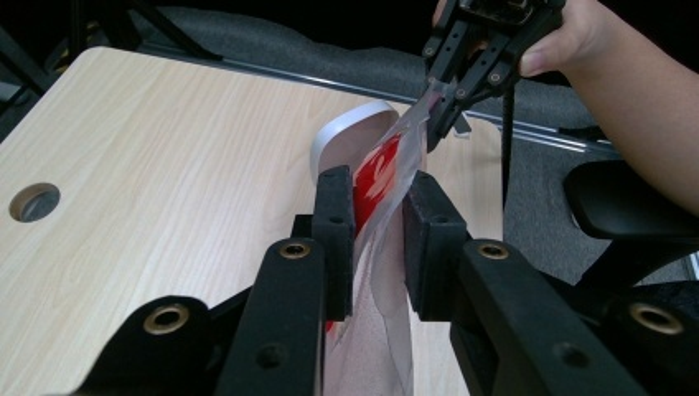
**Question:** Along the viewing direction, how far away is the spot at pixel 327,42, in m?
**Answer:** About 1.433m from the camera.

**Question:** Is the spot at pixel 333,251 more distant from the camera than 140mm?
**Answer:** No.

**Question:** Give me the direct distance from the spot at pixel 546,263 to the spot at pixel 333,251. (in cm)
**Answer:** Approximately 112.8cm.

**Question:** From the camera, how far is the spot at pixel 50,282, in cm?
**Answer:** That's 34.7cm.

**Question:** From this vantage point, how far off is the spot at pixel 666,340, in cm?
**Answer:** Roughly 5.8cm.

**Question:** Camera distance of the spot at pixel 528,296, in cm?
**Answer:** About 6.4cm from the camera.

